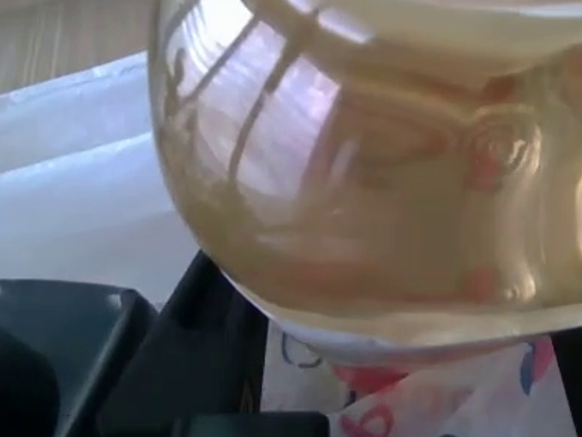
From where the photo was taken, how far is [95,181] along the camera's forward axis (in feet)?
0.599

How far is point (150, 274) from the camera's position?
196mm

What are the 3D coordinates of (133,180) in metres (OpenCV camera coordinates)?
(-0.056, -0.014, 0.184)

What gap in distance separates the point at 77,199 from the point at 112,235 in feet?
0.061

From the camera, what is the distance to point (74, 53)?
13.33 inches

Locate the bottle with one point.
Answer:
[476, 145]

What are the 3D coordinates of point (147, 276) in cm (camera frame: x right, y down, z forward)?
(-5.4, 2.2, 19.6)

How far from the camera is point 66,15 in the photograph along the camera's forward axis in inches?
15.21

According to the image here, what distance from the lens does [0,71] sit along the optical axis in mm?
333

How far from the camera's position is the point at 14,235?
191 mm

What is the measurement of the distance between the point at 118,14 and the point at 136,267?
0.841ft

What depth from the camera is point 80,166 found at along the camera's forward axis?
7.10 inches

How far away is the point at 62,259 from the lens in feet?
0.637
